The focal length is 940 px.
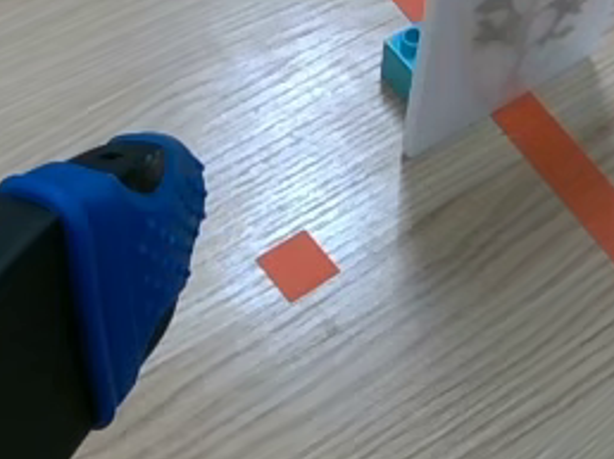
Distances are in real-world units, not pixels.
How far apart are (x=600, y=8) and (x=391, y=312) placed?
0.129 m

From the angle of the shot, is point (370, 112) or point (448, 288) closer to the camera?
point (448, 288)

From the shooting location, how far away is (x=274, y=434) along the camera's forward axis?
0.291m

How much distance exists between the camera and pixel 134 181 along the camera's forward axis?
0.115 metres

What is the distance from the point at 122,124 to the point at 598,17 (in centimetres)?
17.4

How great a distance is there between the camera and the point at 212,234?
31.9 cm

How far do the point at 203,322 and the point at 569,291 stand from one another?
120 millimetres

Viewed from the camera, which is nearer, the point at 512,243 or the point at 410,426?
the point at 410,426

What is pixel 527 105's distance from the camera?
338mm

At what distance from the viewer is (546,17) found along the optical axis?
29.9 centimetres

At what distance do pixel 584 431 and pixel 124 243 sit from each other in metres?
0.216

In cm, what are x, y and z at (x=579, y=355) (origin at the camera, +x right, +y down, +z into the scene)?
(8.7, 4.0, 29.9)

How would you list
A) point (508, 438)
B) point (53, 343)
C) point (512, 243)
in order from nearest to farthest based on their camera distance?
1. point (53, 343)
2. point (508, 438)
3. point (512, 243)

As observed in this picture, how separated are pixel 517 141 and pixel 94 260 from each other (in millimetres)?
249

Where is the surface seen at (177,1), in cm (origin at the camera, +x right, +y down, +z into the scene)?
(-5.0, -8.9, 35.9)

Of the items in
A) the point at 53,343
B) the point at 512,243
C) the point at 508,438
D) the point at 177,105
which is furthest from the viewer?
the point at 177,105

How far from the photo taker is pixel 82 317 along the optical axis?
10.8 cm

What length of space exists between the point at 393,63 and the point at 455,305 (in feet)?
0.292

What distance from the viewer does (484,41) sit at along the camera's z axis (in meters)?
0.288

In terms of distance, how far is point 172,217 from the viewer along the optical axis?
0.405 ft

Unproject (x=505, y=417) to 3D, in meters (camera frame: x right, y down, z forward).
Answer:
(0.061, 0.057, 0.292)

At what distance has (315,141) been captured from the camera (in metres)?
0.333

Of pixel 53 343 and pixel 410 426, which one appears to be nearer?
pixel 53 343
